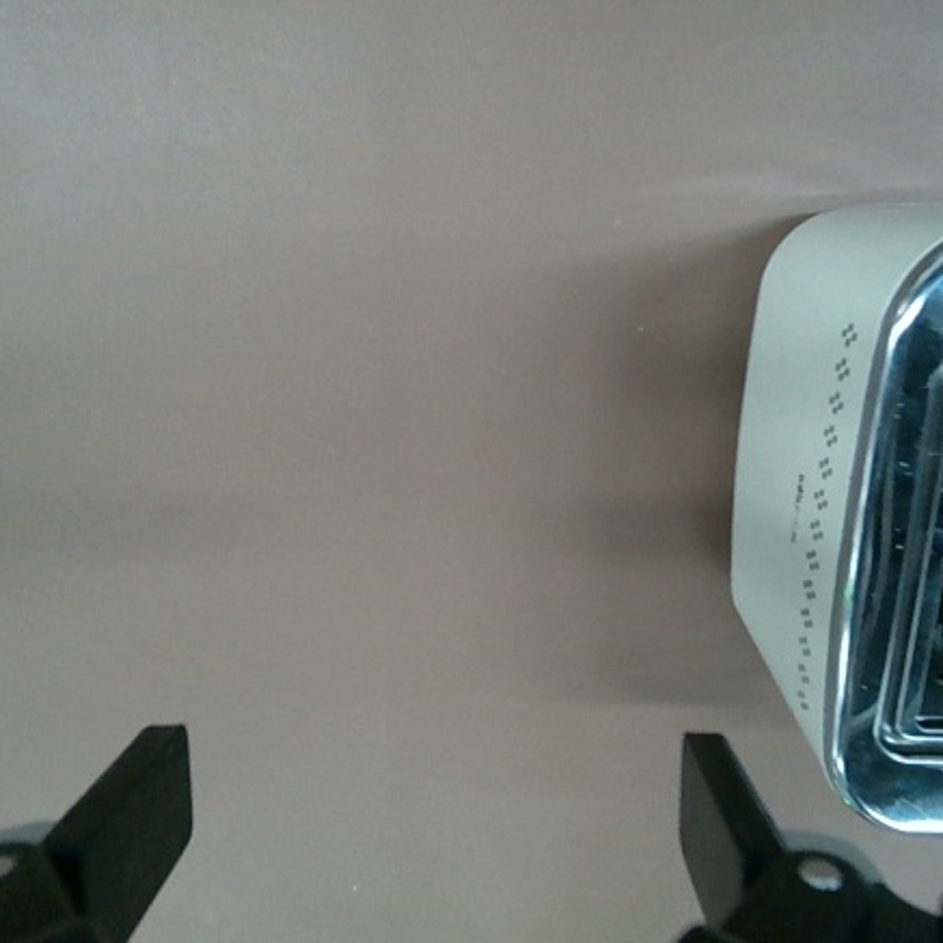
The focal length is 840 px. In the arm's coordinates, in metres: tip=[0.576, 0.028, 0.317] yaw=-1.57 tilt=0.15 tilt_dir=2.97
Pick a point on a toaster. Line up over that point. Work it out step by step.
Toaster: at (818, 551)
Where the gripper would land: (486, 405)
Gap right in the image ~ 0.136 m
Gap up in the image ~ -0.029 m
Image right, in the arm's axes = (cos(yaw), sin(yaw)) = (cos(-1.57), sin(-1.57)) = (0.001, -1.000)
Image up, in the arm's axes = (-sin(yaw), cos(yaw)) = (1.000, 0.001)
Move = gap right * image right + gap up * image up = 0.136 * (0.001, -1.000) + (-0.029) * (1.000, 0.001) = (-0.029, -0.136) m
Target = tip + move = (0.576, 0.028) + (-0.029, -0.136) = (0.547, -0.108) m
Distance to move = sqrt((-0.029)**2 + (-0.136)**2) = 0.139 m
Lined up before the move (within 0.02 m)? 0.139 >= 0.02, so no
